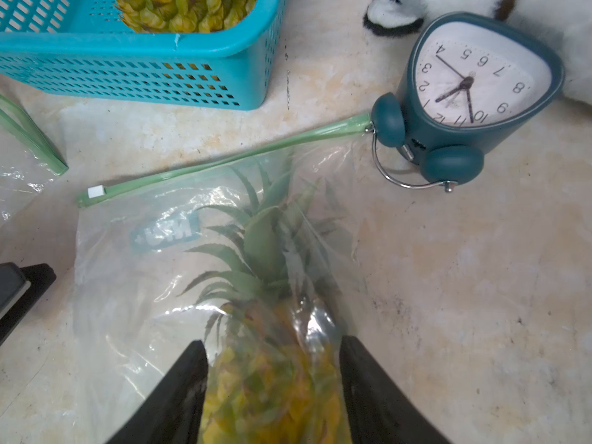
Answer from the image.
(1) If the pineapple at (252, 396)'s image x-coordinate (increasing rightward) were mistakenly reported using the teal clock's, would the value be too small or too large?
Solution: too large
(2) With y measured upward from the image's bottom edge, which of the pineapple or the teal clock comes first when sorting by y descending?
Solution: the teal clock
(3) If I'm looking into the lens and want the pineapple moved next to the teal clock, do I move it to my right or left?
Solution: left
(4) Splitting the photo down the middle, which half would be safe to throw away if the part of the teal basket at (65, 47) is needed, left or right?
Solution: right
